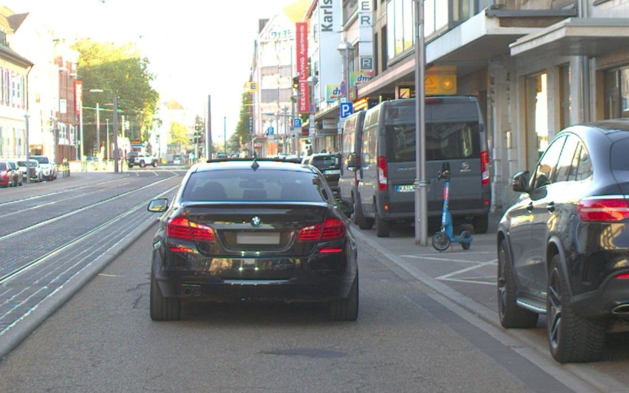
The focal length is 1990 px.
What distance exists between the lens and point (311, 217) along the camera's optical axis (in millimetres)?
16921

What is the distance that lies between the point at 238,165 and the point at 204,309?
5.67 ft

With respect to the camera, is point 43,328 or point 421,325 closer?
point 43,328

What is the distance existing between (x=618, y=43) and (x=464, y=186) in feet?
10.9

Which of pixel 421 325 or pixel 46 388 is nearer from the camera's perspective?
pixel 46 388

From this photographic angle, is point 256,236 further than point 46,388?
Yes

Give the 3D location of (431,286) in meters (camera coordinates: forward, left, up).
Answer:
(24.50, -1.43, -1.10)

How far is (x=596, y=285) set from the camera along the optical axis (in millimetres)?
13322

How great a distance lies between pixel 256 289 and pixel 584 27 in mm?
21181

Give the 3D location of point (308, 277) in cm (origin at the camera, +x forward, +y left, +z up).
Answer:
(1684, 5, -67)

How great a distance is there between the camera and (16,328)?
17.0 meters

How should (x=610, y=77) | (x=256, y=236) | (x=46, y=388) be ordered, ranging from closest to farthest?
1. (x=46, y=388)
2. (x=256, y=236)
3. (x=610, y=77)

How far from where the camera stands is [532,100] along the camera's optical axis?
45.0m

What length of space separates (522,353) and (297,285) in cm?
210

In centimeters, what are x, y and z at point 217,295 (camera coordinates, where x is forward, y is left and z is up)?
(1681, 82, -83)

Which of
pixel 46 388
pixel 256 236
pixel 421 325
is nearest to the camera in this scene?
pixel 46 388

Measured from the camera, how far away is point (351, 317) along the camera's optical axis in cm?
1753

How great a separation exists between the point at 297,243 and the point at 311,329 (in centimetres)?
126

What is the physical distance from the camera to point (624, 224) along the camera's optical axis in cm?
1336

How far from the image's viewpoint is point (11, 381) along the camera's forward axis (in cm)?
1382

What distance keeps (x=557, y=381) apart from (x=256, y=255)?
379 centimetres

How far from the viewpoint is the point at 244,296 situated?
16869mm

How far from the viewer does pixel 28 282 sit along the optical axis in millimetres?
22974
